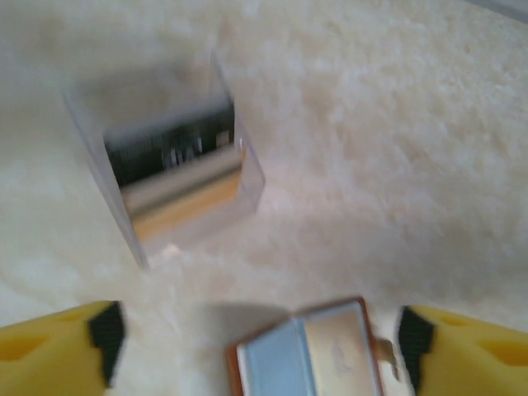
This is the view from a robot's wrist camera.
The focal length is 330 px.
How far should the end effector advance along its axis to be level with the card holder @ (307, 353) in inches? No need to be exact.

5

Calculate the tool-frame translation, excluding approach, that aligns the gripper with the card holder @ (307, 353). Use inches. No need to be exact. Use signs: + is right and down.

[+2, +6]

